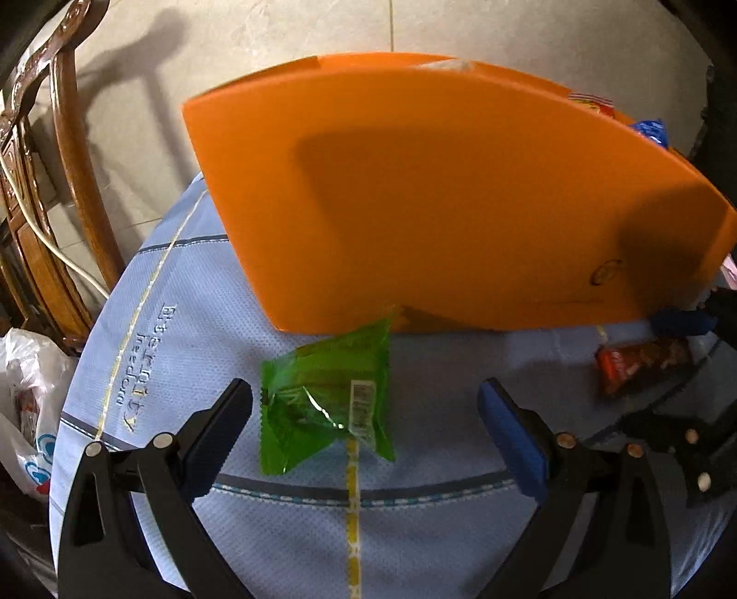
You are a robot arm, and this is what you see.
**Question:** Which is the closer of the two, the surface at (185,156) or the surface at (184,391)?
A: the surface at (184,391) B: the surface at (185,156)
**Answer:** A

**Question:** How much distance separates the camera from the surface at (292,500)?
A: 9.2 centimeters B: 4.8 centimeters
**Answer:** A

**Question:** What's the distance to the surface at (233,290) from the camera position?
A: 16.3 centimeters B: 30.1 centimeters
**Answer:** A

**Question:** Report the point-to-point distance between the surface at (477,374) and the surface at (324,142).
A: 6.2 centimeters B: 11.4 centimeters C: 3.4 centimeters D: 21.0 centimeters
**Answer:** B

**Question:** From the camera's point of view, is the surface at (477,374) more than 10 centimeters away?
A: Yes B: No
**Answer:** A

